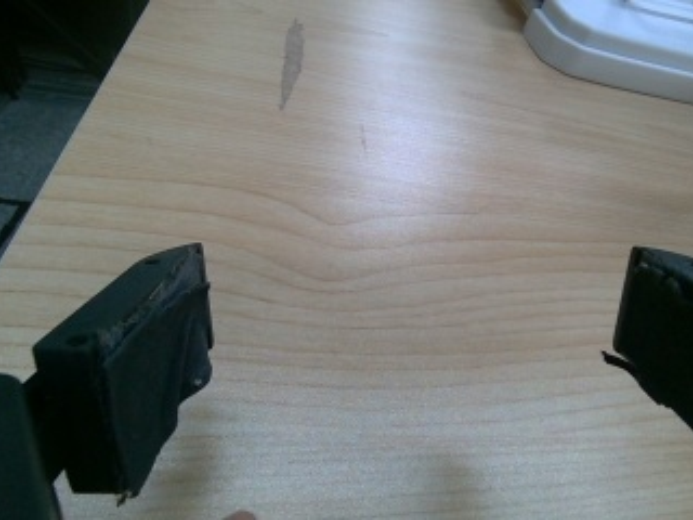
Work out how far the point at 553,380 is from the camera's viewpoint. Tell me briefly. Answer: It's 16.4 centimetres away.
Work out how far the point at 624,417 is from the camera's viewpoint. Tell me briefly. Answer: That's 15.9 centimetres.
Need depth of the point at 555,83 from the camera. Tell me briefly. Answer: Approximately 34.1 centimetres.
